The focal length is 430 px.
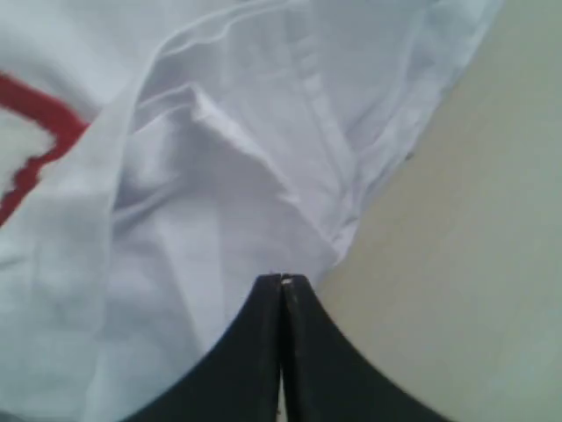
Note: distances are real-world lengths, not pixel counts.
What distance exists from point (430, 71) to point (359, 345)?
132mm

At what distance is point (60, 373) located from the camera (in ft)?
0.591

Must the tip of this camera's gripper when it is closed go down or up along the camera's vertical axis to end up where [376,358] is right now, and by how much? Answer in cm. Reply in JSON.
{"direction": "down", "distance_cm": 4.8}

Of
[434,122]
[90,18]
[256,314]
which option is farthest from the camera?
[434,122]

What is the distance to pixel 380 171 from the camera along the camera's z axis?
0.199 m

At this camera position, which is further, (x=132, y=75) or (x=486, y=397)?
(x=486, y=397)

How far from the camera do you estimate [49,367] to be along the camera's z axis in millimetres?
179

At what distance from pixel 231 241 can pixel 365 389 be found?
4.97 inches

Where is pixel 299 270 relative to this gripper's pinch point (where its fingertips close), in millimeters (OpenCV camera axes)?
(7, 4, 75)

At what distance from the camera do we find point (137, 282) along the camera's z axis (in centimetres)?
18.2

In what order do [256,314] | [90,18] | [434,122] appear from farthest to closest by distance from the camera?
1. [434,122]
2. [90,18]
3. [256,314]

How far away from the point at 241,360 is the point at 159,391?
135 mm

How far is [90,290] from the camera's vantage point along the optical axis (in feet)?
0.586

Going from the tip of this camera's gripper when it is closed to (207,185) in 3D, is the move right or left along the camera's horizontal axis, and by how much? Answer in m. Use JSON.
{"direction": "left", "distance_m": 0.032}

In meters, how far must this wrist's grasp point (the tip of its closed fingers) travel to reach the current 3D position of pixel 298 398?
0.053

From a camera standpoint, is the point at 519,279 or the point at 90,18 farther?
the point at 519,279

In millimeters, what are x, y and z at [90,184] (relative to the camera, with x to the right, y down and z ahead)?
(-75, -3, 172)

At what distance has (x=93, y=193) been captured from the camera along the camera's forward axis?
0.172 metres

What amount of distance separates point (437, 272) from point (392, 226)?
0.034 meters

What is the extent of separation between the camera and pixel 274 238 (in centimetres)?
19.2

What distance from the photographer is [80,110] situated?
0.170 metres

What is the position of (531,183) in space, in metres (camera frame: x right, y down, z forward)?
(0.124, -0.004, 0.214)

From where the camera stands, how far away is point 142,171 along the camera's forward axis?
0.175m

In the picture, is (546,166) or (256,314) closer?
(256,314)

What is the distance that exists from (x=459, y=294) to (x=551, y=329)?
0.193 ft

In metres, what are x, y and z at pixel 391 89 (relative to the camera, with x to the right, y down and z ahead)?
(0.051, -0.047, 0.197)
